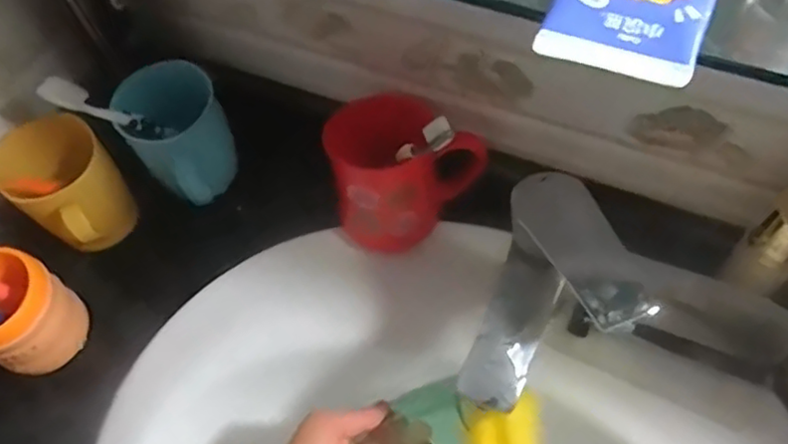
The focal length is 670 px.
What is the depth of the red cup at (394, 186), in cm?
54.3
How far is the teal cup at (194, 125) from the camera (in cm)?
57.7
